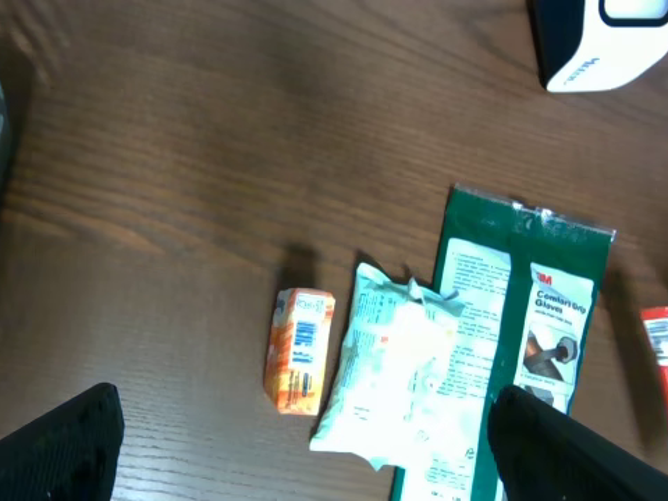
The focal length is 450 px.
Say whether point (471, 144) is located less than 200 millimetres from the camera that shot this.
no
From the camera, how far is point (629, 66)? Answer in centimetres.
38.4 centimetres or so.
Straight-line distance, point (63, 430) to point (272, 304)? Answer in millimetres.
They're about 251 millimetres apart.
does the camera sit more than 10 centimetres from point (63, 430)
no
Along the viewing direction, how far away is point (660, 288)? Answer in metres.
0.416 metres.
